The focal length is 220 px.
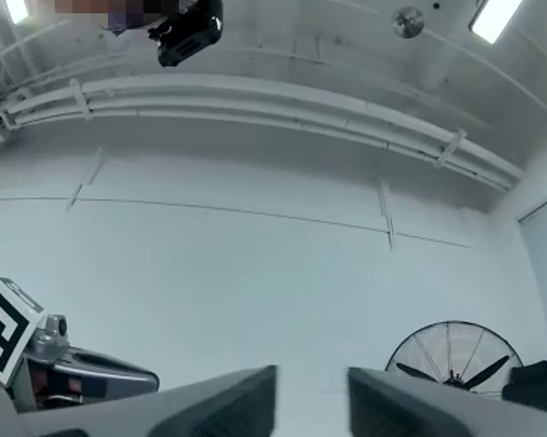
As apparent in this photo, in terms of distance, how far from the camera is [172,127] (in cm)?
203.6

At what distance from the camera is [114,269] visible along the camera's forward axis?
1267 millimetres

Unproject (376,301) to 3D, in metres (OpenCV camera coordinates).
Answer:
(0.628, 0.502, 1.204)

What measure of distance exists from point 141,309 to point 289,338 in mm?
864

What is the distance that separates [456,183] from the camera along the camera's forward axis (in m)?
1.872

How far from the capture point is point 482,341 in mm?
672

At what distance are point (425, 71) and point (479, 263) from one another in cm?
182.5

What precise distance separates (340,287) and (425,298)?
620mm

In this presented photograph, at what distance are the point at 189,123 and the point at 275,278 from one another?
5.526ft

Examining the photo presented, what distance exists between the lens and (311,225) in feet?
4.890

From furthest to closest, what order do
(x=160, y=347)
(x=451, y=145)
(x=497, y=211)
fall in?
1. (x=497, y=211)
2. (x=451, y=145)
3. (x=160, y=347)

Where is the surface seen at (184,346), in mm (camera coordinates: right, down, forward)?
(-501, 657, 1045)

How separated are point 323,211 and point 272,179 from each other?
453 mm

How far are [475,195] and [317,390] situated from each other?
2416mm

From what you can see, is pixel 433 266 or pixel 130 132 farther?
pixel 130 132

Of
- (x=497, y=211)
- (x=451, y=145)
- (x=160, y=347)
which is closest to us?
(x=160, y=347)

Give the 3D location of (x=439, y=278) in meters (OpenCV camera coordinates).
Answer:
(1.195, 0.394, 1.295)

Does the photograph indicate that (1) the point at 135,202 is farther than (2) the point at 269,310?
Yes

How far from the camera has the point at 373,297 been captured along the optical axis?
1.219 metres

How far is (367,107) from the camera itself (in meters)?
1.339

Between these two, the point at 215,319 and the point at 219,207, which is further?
the point at 219,207

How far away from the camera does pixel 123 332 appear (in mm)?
1059

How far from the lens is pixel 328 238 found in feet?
4.723
